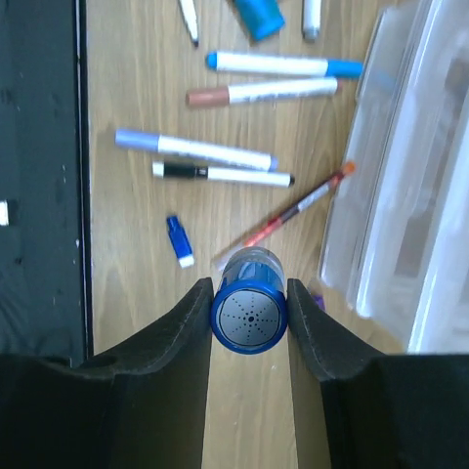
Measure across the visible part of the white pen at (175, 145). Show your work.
Real size ≈ 12.1 cm
Opposite edges: (116, 136), (277, 163)
Size in pixels = sqrt((277 - 116)^2 + (163 - 136)^2) = 163 px
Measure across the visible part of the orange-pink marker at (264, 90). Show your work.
Real size ≈ 12.0 cm
Opposite edges: (186, 99), (340, 83)
Size in pixels = sqrt((340 - 186)^2 + (99 - 83)^2) = 155 px
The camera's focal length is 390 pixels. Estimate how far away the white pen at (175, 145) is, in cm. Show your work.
Depth = focal length * real size / size in pixels = 390 * 12.1 / 163 = 29.0 cm
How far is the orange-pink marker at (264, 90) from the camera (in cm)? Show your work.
Depth = focal length * real size / size in pixels = 390 * 12.0 / 155 = 30.2 cm
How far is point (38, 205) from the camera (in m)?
0.281
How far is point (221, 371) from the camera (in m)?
0.039
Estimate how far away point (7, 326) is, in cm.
29.2
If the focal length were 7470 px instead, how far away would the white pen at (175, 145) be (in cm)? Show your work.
Depth = focal length * real size / size in pixels = 7470 * 12.1 / 163 = 554.5 cm
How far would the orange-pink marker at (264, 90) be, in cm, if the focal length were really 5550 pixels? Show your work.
Depth = focal length * real size / size in pixels = 5550 * 12.0 / 155 = 429.7 cm
